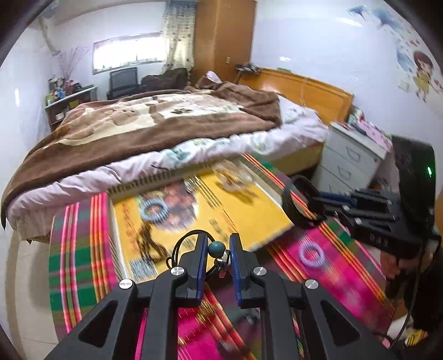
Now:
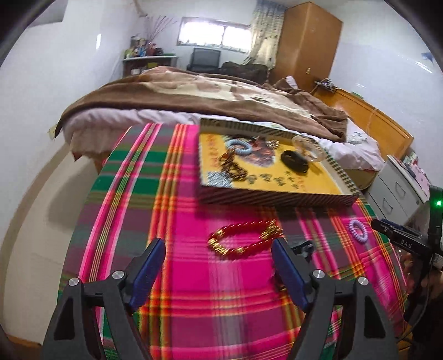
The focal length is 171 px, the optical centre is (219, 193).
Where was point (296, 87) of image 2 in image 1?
[219, 81]
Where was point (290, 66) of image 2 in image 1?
[209, 61]
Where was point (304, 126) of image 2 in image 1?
[233, 125]
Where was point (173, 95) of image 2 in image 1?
[91, 144]
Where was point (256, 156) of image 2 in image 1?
[175, 215]
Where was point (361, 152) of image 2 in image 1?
[301, 129]
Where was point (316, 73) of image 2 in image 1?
[237, 60]
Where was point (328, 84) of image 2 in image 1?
[251, 68]
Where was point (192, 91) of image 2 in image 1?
[110, 130]
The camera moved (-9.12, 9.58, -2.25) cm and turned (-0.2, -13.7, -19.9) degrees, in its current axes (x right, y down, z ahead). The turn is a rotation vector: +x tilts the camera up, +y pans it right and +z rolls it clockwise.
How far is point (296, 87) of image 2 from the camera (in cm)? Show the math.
Match in image 1: (219, 81)
Lens distortion: too large to triangulate
Depth ~ 162.7 cm
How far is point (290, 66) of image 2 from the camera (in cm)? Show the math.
Match in image 1: (209, 61)
Lens distortion: too large to triangulate
Depth ~ 158.7 cm
